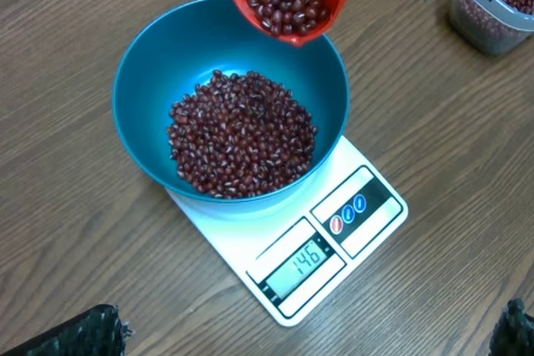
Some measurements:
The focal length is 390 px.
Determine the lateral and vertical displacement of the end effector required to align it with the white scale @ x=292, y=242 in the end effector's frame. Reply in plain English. Go 2 centimetres to the left and 11 centimetres down.
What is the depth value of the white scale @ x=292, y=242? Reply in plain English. Depth: 33 centimetres.
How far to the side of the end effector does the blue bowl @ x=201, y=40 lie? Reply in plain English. Should be 9 centimetres to the left.
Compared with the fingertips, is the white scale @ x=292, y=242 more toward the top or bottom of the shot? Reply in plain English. The white scale @ x=292, y=242 is nearer the top of the shot than the fingertips.
